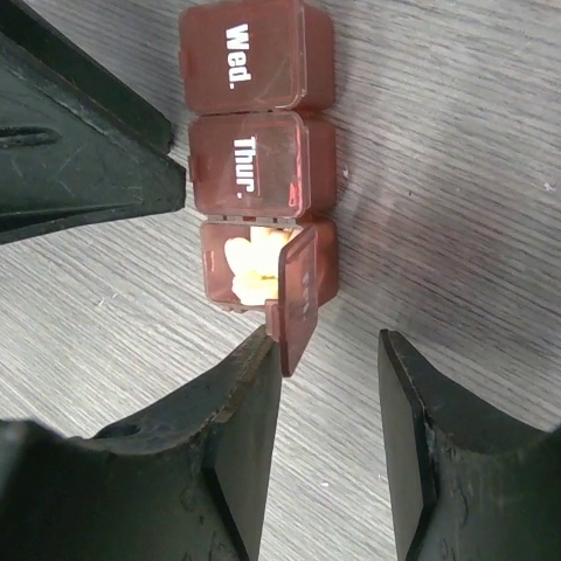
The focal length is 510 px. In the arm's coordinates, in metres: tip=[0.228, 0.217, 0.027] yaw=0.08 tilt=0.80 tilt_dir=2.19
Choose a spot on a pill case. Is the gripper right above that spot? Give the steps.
Pill case: pixel (255, 55)
Going straight down, the gripper lands at: (349, 325)
Error right in the image ≈ -0.015 m
Error up in the image ≈ 0.077 m
Image right, in the arm's axes = (cos(yaw), sin(yaw)) = (cos(0.08), sin(0.08)) = (0.997, 0.080)
Image up, in the arm's axes = (-sin(yaw), cos(yaw)) = (-0.080, 0.997)
Move = error right × image right + error up × image up = -0.015 × (0.997, 0.080) + 0.077 × (-0.080, 0.997) = (-0.021, 0.076) m
New position = tip + move = (0.228, 0.217) + (-0.021, 0.076) = (0.207, 0.293) m
Length of the move = √((-0.021)² + 0.076²) = 0.079 m
Lined up (within 0.02 m)? 0.079 ≥ 0.02, so no
